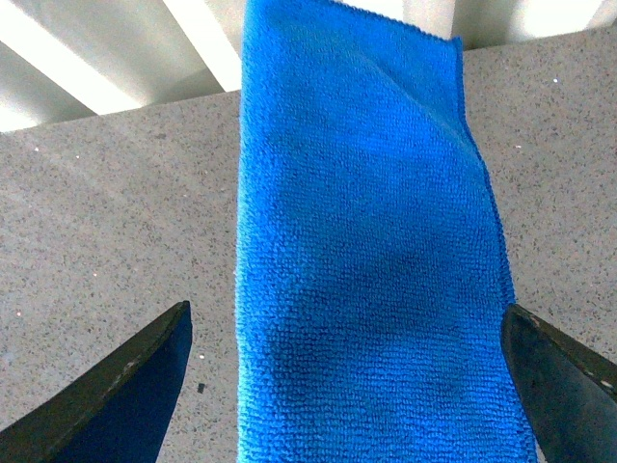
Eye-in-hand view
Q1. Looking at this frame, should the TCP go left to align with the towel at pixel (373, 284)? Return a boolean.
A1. false

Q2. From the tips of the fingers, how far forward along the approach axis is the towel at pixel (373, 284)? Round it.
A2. Measured along the approach axis, the fingertips are short of the towel at pixel (373, 284) by 4 cm.

